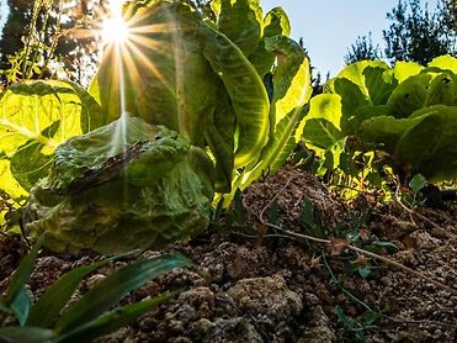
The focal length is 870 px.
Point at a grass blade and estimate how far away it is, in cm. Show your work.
Pixel: (116, 289)
Endpoints: (54, 328), (180, 254)
Size in pixels = √((180 - 54)² + (328 - 254)²) = 146 px
True size ≈ 8.8 cm
Distance = focal length · true size / size in pixels = 870 · 8.8 / 146 = 52.4 cm
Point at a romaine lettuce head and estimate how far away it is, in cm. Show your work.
Pixel: (123, 190)
Endpoints: (27, 210), (212, 173)
Size in pixels = √((212 - 27)² + (210 - 173)²) = 189 px
True size ≈ 14.9 cm
Distance = focal length · true size / size in pixels = 870 · 14.9 / 189 = 68.6 cm
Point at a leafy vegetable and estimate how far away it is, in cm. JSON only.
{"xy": [414, 120], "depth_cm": 101.3}
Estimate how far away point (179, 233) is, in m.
0.712
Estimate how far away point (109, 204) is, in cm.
67.9
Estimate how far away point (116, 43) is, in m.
0.806
